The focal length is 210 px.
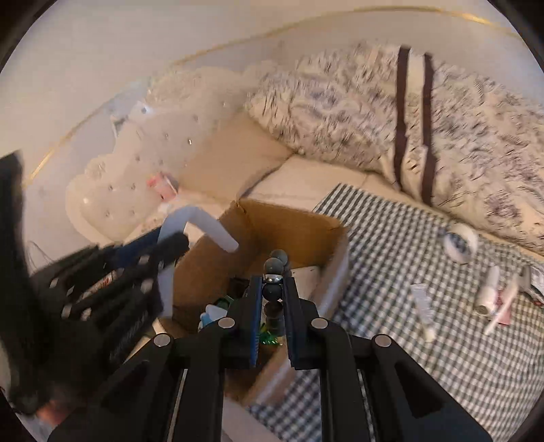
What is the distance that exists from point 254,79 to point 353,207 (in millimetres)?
1059

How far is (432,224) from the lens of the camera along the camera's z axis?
1.191 feet

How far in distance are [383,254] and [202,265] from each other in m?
0.344

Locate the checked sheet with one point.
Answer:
(464, 362)

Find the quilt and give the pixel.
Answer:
(424, 119)

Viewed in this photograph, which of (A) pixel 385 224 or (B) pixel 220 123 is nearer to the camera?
(A) pixel 385 224

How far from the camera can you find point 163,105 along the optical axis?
0.781 meters

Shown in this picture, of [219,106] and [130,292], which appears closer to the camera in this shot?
[130,292]

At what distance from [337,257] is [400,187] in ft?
1.091

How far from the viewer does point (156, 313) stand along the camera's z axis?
0.106m

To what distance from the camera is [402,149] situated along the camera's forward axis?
388 mm

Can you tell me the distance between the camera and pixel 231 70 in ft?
3.119

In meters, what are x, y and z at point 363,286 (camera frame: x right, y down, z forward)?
(0.164, 0.105, 0.344)

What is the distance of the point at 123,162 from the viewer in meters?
0.730

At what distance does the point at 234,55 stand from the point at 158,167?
0.834 m

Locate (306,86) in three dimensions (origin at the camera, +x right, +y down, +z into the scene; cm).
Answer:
(11.2, -46.9, 57.5)

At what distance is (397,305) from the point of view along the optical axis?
294 millimetres

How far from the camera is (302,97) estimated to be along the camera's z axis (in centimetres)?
57.0
